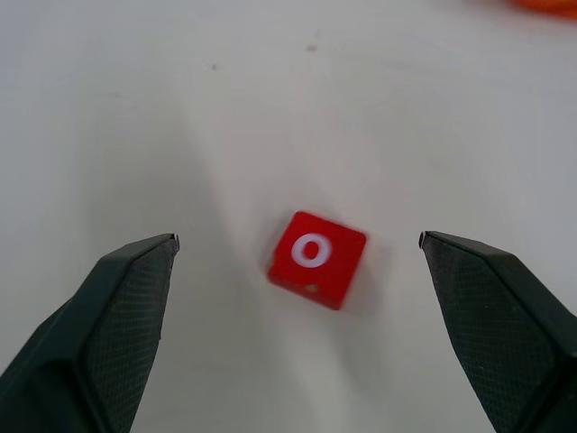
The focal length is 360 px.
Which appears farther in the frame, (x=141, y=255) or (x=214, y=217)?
(x=214, y=217)

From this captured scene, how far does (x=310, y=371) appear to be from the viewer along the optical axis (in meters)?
0.11

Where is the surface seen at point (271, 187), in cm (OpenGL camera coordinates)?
(-0.5, 1.3, -15.4)

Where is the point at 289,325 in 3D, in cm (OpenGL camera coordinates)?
(0.2, -3.7, -12.0)

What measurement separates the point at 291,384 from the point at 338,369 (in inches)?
0.60

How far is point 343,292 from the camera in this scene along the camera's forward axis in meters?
0.12

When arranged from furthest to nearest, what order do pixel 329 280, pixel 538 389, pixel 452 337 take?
1. pixel 329 280
2. pixel 452 337
3. pixel 538 389

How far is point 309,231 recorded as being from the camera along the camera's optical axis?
0.445ft

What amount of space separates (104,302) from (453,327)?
0.08 meters

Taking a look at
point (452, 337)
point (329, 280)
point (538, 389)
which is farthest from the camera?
point (329, 280)

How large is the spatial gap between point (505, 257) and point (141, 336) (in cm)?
7.9

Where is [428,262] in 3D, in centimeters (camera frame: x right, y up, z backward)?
(4.1, -1.3, -10.2)

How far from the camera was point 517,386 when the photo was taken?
0.208ft

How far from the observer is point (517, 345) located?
6.3 centimetres

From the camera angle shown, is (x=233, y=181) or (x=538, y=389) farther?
(x=233, y=181)

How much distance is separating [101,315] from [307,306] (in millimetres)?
77

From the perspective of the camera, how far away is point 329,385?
0.11 metres

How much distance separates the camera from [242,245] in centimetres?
13.8

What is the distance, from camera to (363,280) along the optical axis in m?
0.13

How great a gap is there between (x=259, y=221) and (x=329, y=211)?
0.093 feet

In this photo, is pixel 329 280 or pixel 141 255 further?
pixel 329 280

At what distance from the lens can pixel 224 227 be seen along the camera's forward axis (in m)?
0.14

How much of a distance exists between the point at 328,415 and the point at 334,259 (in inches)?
1.96
